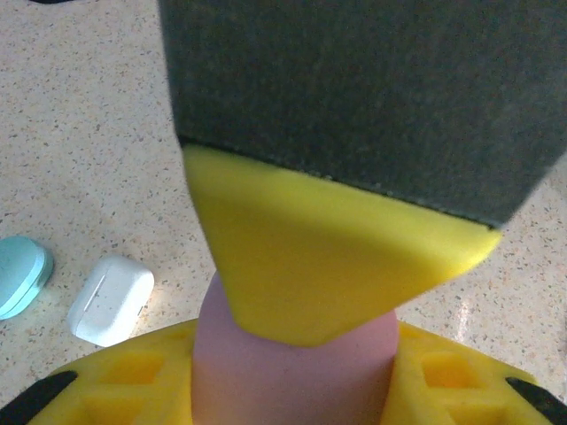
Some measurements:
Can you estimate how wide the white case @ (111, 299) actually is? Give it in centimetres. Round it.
About 4 cm.
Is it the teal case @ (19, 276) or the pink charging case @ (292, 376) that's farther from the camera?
I think the teal case.
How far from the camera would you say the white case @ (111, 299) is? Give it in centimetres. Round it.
Estimated at 23 cm.
